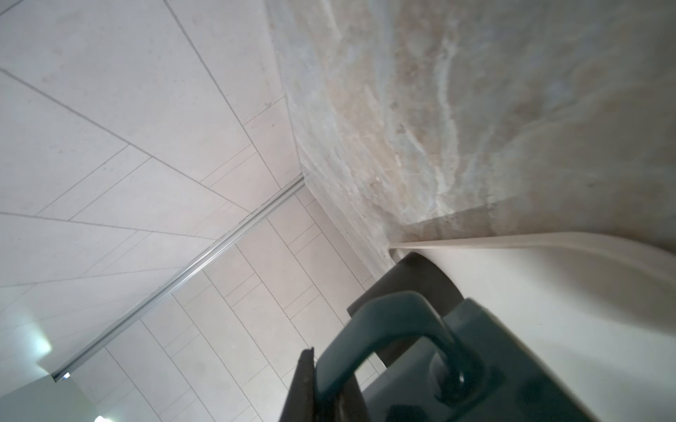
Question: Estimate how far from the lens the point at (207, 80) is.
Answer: Approx. 28.1 cm

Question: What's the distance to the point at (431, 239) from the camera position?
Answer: Approx. 21.3 cm

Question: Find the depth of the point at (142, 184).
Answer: Approx. 34.9 cm

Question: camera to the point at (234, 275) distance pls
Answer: Approx. 79.2 cm

